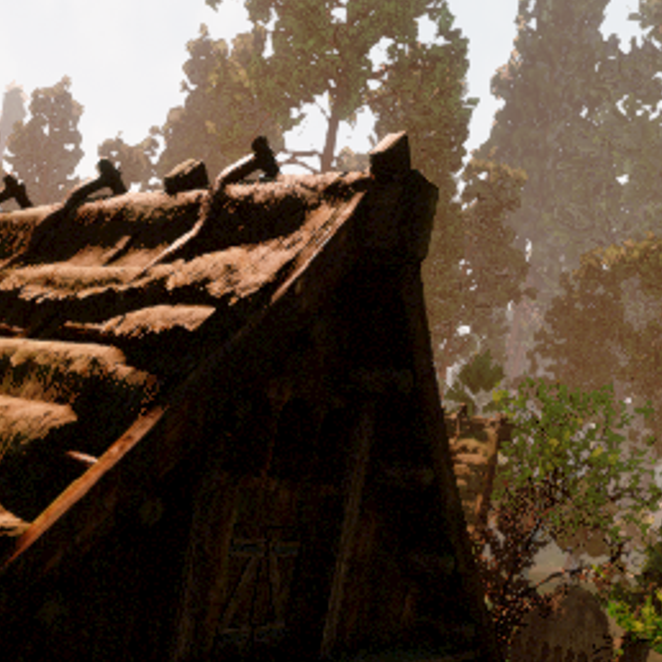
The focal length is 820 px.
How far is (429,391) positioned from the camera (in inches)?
305

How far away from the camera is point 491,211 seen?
6965cm

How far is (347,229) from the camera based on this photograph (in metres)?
6.57

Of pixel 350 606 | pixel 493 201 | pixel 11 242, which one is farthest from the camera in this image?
pixel 493 201

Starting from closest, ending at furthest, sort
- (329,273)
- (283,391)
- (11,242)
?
1. (329,273)
2. (283,391)
3. (11,242)

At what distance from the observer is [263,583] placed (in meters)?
6.88

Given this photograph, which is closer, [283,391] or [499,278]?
[283,391]

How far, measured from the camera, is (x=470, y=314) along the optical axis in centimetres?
6496

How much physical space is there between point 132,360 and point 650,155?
92640 millimetres

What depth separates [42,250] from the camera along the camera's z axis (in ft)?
27.3

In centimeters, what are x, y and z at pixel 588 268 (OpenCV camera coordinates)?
(1826, -371, 6726)

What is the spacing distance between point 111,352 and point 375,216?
235 centimetres

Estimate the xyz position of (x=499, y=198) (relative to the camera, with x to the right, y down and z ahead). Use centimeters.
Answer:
(1229, -930, 7102)

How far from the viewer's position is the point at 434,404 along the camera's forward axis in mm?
7851

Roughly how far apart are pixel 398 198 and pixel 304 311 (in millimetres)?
1174

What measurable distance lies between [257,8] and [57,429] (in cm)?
6515

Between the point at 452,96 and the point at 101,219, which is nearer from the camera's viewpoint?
the point at 101,219

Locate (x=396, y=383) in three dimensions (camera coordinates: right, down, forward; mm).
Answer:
(522, 501, 7350)

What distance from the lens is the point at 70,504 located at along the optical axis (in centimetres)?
440

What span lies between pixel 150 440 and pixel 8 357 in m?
1.84

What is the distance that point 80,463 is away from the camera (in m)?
4.79

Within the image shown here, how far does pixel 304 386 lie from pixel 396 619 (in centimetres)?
329

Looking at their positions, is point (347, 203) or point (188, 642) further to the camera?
point (347, 203)
